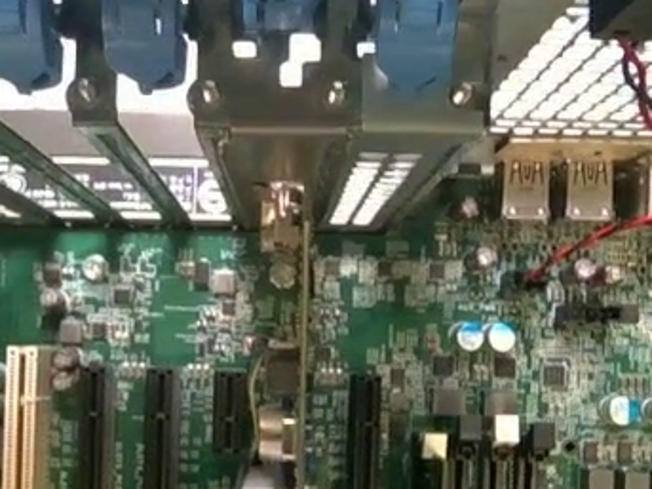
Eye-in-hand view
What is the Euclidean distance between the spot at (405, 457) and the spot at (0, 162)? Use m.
approx. 0.143 meters

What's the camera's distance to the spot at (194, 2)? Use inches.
approx. 4.7 inches

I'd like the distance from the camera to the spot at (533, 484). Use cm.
approx. 22.1 centimeters

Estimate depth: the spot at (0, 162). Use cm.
approx. 15.9 centimeters

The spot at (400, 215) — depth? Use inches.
approx. 8.5 inches

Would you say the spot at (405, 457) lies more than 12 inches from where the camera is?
no

